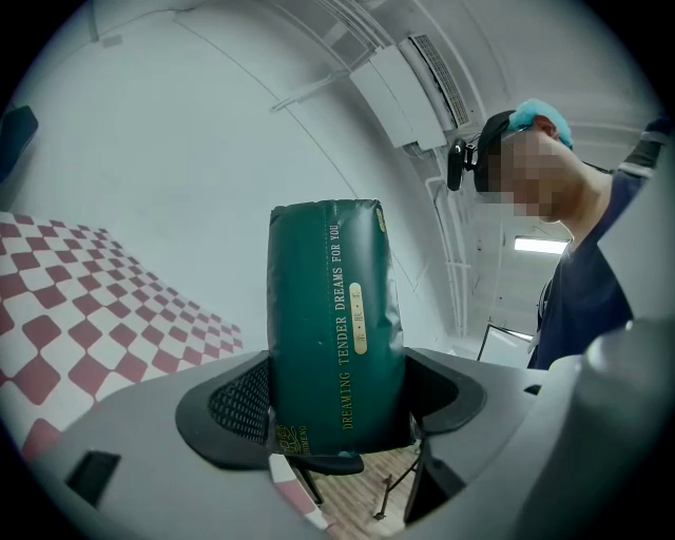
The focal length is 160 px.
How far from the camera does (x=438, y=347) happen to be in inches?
153.30

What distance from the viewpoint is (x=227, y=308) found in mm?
830

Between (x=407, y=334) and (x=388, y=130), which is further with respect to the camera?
(x=407, y=334)

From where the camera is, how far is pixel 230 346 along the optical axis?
0.610 metres

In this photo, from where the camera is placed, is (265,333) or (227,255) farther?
(265,333)

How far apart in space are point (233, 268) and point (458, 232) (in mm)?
2290

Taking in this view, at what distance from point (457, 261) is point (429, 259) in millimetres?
469

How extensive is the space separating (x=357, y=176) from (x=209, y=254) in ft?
4.307

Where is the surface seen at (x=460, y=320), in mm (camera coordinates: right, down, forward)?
(2987, 1193, 3197)

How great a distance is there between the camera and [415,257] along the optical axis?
2.097 meters

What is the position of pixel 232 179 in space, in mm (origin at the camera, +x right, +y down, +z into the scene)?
(-609, -534, 755)

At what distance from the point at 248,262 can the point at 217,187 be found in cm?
47.6

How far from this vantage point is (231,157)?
722 mm

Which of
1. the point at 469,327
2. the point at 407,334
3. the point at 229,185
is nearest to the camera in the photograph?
the point at 229,185

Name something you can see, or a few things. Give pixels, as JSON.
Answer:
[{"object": "tall dark green packet", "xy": [335, 315]}]

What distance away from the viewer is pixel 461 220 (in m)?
1.682

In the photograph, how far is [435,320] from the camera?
123.80 inches

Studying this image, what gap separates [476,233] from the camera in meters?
2.383
